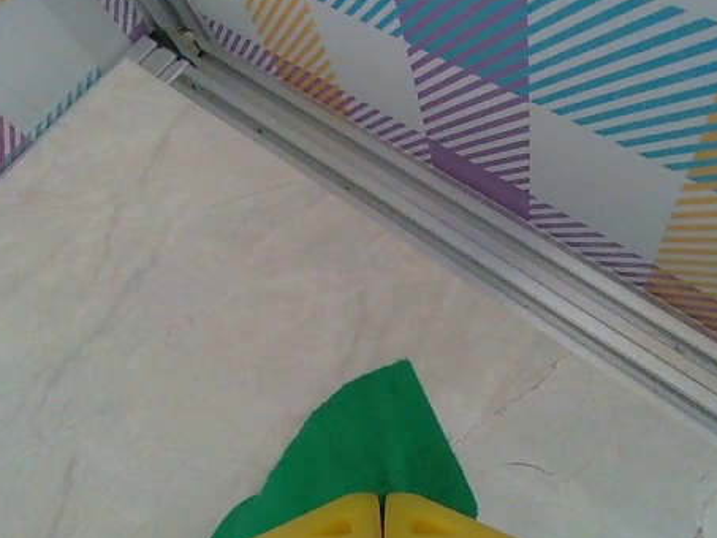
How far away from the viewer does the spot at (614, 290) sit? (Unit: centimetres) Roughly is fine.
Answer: 38
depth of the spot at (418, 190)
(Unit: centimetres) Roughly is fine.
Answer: 44
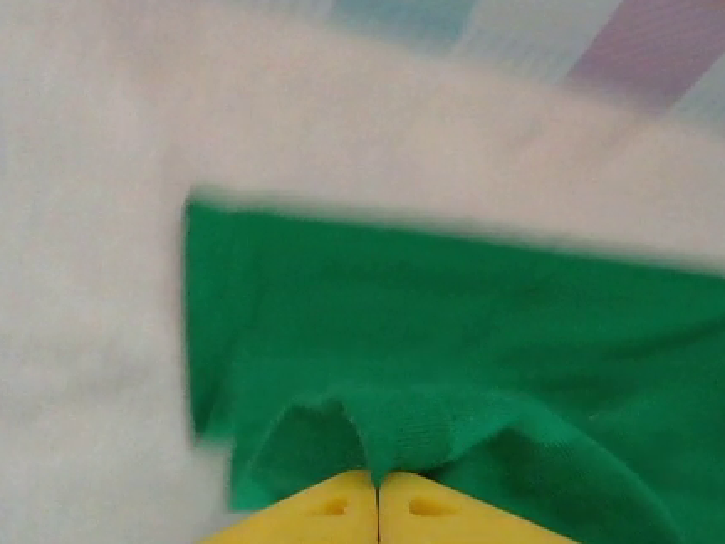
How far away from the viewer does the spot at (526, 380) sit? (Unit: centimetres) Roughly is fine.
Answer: 34
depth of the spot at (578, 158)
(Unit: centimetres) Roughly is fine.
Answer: 42
